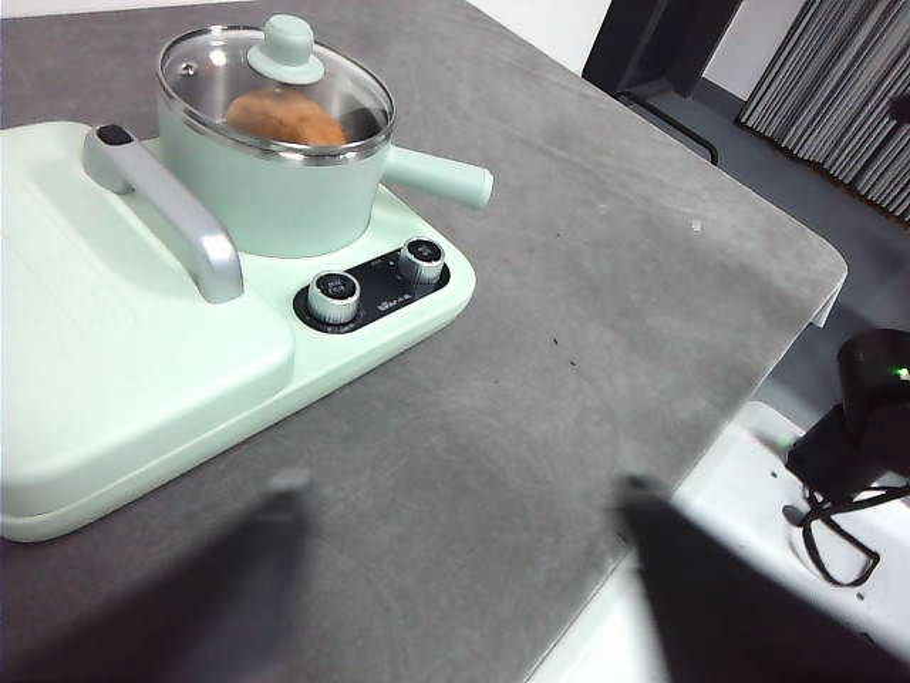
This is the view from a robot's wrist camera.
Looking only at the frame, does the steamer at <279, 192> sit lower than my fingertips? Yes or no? No.
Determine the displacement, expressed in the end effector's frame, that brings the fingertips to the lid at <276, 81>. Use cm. The fingertips will meet the lid at <276, 81> after a gripper-frame move of 12.5 cm to the left, 8.2 cm up and 35.1 cm forward.
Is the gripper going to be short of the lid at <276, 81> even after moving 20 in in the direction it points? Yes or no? No.
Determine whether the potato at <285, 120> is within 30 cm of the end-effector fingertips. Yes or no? No.
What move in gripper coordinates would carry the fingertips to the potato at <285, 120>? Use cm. The gripper should go 12.1 cm to the left, 5.9 cm up and 34.8 cm forward.
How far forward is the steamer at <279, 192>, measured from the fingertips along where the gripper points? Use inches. Something like 12.5 in.
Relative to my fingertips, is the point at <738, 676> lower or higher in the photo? In the photo, the point at <738, 676> appears lower than the fingertips.
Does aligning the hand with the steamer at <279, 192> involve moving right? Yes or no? No.
